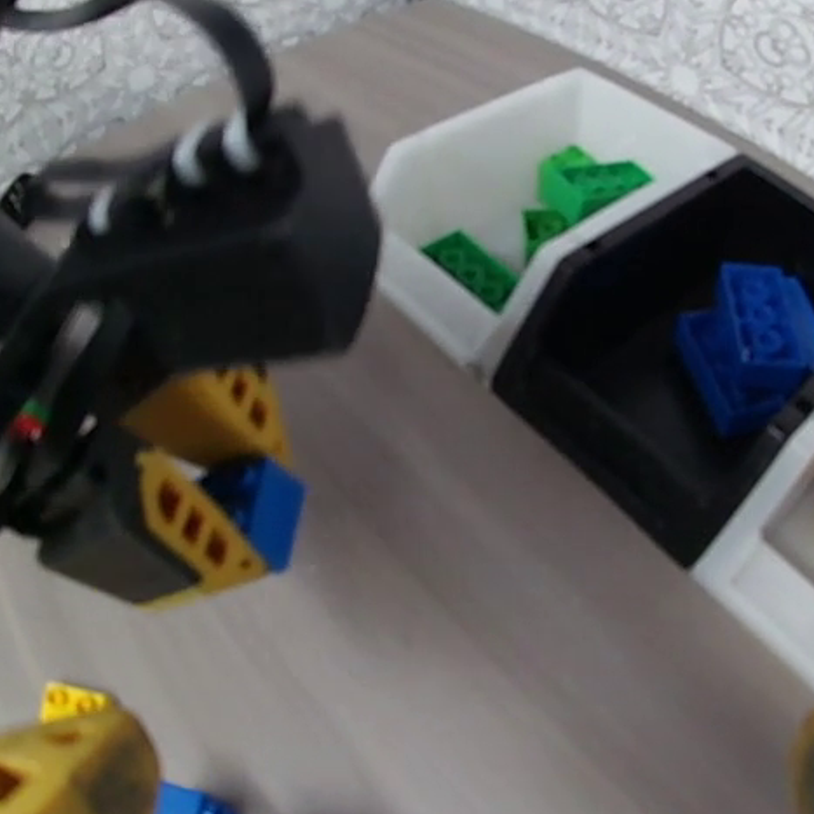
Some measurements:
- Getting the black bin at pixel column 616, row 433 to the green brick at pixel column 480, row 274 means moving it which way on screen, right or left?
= left
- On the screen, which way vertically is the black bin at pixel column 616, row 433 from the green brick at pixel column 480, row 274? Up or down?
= down
